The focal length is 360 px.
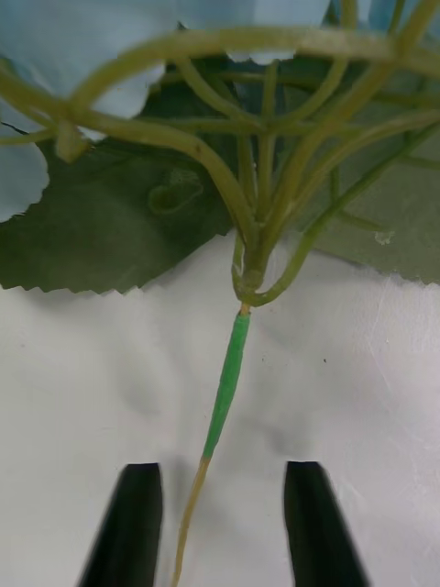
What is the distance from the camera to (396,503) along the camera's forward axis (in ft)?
0.343

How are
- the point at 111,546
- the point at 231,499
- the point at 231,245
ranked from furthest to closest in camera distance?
1. the point at 231,499
2. the point at 231,245
3. the point at 111,546

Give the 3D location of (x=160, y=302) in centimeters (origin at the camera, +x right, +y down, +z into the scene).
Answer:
(-1.6, 0.2, 10.5)

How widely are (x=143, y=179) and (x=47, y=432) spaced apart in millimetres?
96

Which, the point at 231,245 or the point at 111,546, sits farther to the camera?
the point at 231,245

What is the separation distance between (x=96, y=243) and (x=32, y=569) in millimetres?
146

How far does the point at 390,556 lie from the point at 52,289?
0.131 meters

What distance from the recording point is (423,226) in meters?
0.084

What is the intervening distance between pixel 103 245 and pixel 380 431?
94 mm

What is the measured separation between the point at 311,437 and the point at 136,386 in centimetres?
5.6

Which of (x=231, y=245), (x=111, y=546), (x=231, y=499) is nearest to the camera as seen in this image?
(x=111, y=546)

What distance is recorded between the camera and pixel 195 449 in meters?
0.116

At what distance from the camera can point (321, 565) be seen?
6.7 cm

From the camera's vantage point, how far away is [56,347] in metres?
0.118

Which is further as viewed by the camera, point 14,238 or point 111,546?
point 14,238

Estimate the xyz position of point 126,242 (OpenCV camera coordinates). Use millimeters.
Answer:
(-24, -14, 99)

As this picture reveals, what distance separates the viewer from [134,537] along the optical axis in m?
0.074

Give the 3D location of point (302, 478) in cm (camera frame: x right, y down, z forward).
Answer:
(2.1, 4.5, 8.8)

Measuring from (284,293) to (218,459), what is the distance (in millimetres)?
59

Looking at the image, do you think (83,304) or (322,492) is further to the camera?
(83,304)

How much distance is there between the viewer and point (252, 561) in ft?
0.402

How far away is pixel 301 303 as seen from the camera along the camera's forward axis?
96 millimetres

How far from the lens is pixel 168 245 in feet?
0.324
